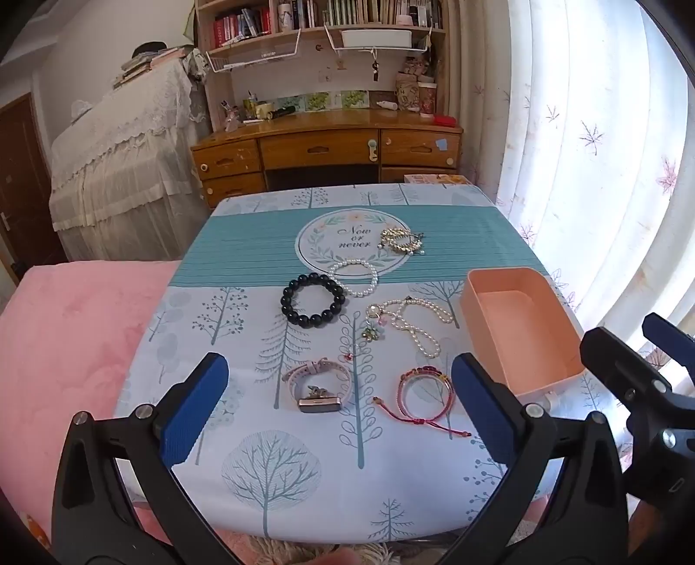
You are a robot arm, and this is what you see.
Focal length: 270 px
The wooden desk at (325, 147) appears at a camera distance of 99 cm.
The tree-print tablecloth at (304, 477) appears at a camera distance of 19 cm.
Point (365, 201) appears at a camera distance of 55 cm.
The pink watch at (317, 387) appears at a camera distance of 25 cm.
